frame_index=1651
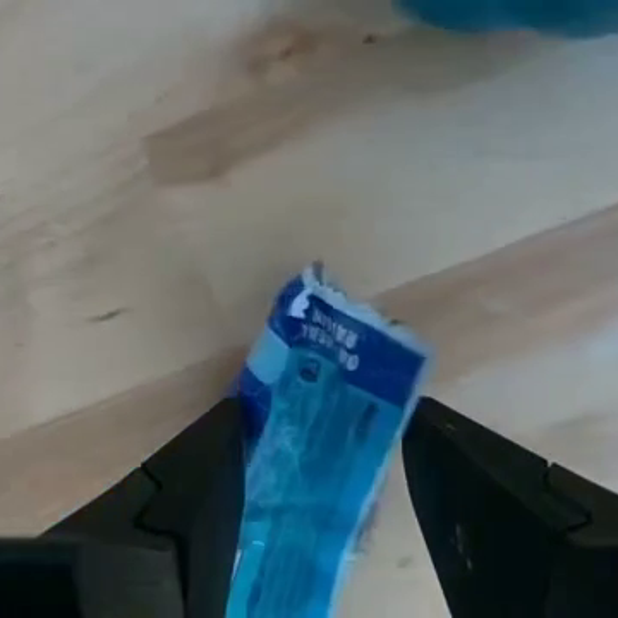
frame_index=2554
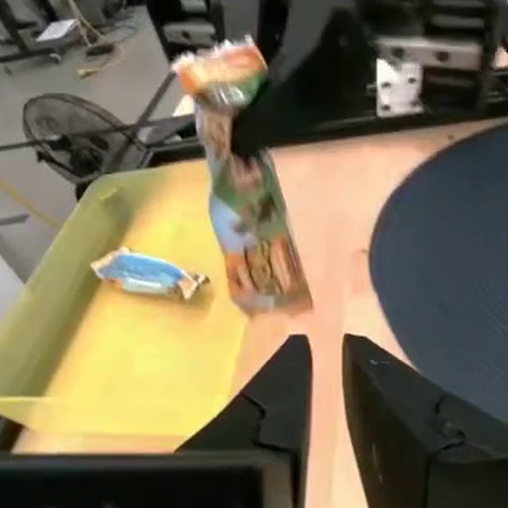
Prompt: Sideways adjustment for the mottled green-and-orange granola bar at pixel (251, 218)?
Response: 22 millimetres to the left

